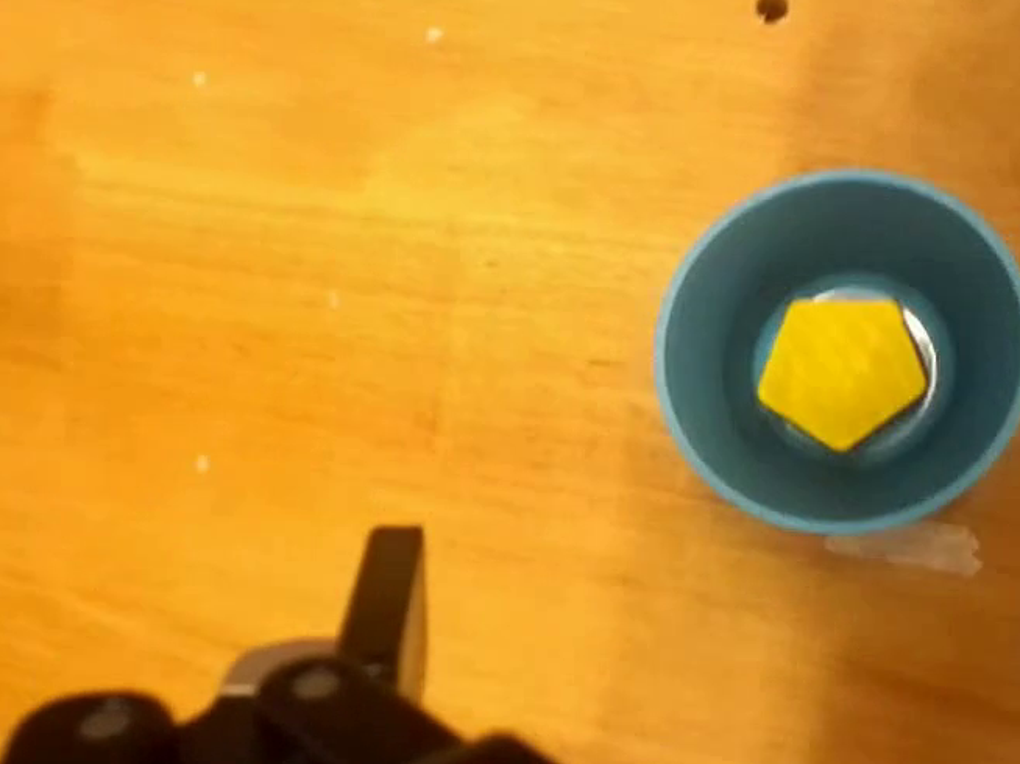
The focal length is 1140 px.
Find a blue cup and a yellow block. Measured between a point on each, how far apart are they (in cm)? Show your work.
Blue cup: pixel (850, 234), depth ≈ 27.0 cm
Yellow block: pixel (842, 378), depth ≈ 29.2 cm
Offset in the image plane ≈ 3.2 cm
Depth offset = 29.2 − 27.0 = 2.2 cm
Distance = √(offset in the image plane² + depth offset²) = √(3.2² + 2.2²) = 3.9 cm
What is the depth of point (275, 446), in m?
0.375
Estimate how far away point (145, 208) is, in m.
0.390
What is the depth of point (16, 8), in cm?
40.8
